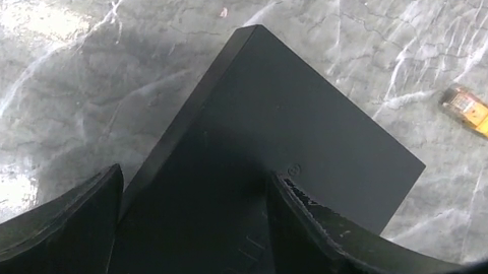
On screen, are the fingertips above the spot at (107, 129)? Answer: no
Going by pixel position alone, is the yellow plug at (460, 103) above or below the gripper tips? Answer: above
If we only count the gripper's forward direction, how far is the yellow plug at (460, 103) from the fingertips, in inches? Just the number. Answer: 2.4
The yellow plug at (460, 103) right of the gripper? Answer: yes
